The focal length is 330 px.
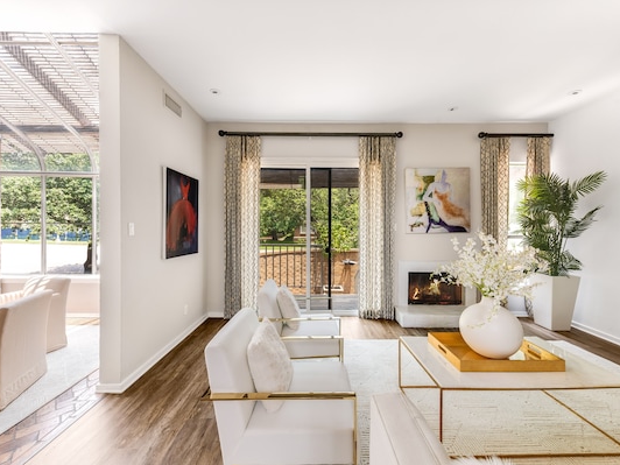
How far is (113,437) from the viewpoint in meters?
2.14

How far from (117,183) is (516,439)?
3383 millimetres

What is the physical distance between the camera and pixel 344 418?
1592 millimetres

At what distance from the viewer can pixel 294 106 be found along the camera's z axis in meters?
4.25

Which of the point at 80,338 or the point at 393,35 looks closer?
the point at 393,35

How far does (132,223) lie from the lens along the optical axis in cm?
288

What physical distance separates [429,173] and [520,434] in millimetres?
3568

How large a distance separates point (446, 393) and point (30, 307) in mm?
3403

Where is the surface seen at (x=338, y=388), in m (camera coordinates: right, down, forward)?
(0.16, 0.87, 1.84)

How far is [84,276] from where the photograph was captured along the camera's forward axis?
489cm

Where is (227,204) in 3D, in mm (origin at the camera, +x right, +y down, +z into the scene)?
(-1202, -411, 4833)

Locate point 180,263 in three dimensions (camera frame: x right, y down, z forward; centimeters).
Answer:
(-155, 37, 396)

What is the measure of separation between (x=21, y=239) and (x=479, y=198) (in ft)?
22.4

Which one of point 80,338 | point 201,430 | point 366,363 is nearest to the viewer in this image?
point 201,430

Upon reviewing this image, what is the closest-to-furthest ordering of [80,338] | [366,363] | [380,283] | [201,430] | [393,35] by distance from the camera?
1. [201,430]
2. [393,35]
3. [366,363]
4. [80,338]
5. [380,283]

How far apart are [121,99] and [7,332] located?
6.32 ft

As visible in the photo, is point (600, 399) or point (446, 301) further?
point (446, 301)

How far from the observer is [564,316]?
4.19 metres

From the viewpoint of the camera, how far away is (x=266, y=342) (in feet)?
5.52

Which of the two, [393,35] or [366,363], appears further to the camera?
[366,363]

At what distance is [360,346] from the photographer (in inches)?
147

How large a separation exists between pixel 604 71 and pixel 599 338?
9.95 feet

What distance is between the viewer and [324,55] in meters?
2.98
